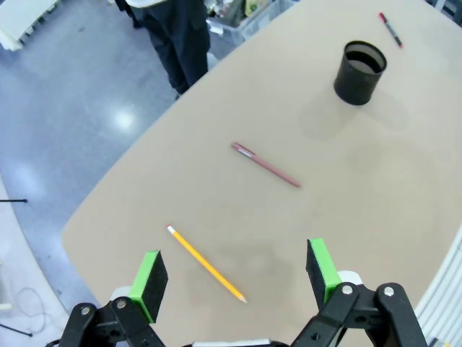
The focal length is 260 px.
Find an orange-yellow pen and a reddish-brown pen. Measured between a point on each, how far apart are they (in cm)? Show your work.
Orange-yellow pen: at (206, 263), depth ≈ 40.6 cm
Reddish-brown pen: at (266, 163), depth ≈ 44.7 cm
Offset across the image ≈ 19.0 cm
Depth offset = 44.7 - 40.6 = 4.1 cm
Straight-line distance = √(offset across the image² + depth offset²) = √(19.0² + 4.1²) = 19.4 cm
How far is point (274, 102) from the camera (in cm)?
48.6
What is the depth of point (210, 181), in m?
0.454
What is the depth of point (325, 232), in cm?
40.4
